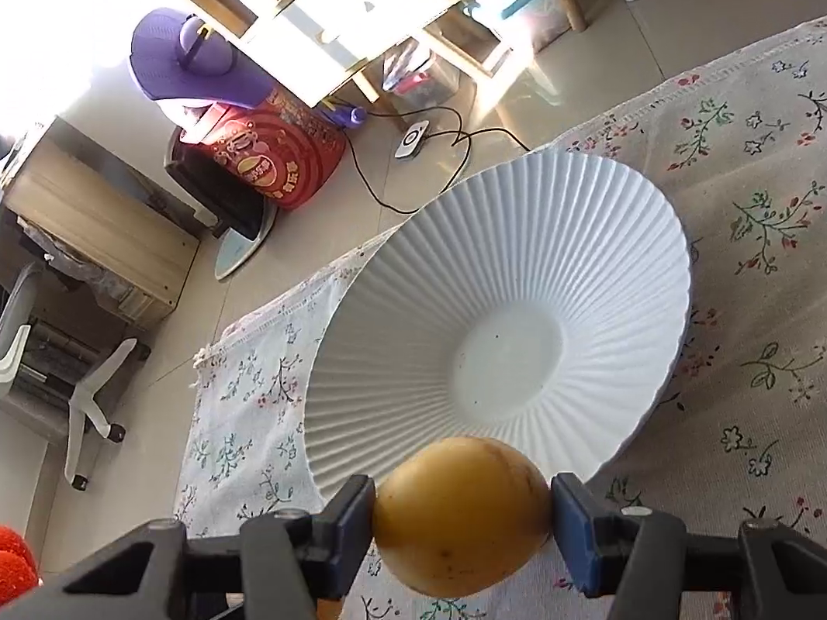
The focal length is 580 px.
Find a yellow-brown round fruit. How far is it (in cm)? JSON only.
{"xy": [464, 513], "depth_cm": 12.3}
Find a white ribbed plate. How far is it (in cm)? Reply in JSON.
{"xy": [524, 310], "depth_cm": 29.7}
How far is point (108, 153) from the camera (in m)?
1.516
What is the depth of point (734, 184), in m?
0.250
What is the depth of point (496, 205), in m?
0.313
